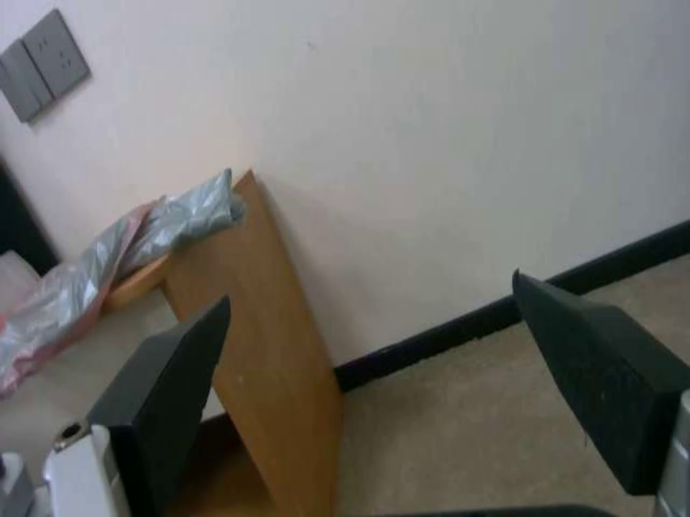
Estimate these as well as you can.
less depth (the bag at (108, 266) vs pixel (258, 494)) ... The bag at (108, 266).
camera range to pixel (113, 246) ... 39.9cm.
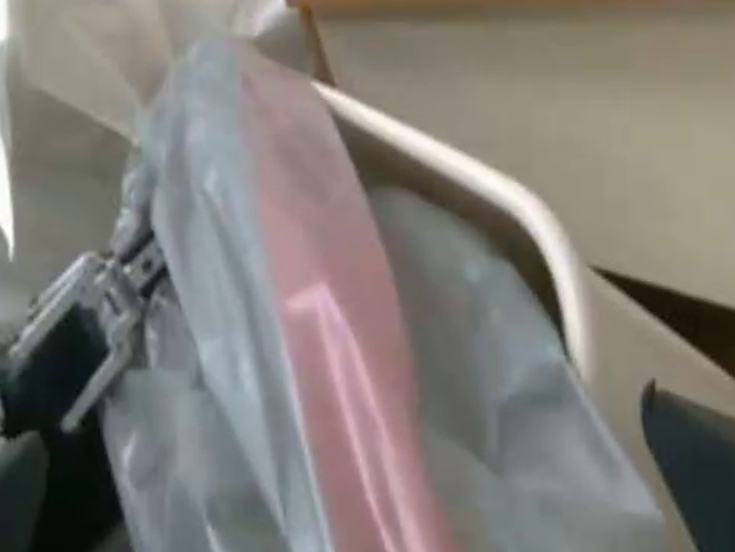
less depth (pixel (29, 234) vs pixel (37, 368)) ... Pixel (37, 368).
camera range to pixel (514, 117) ... 48.9cm.
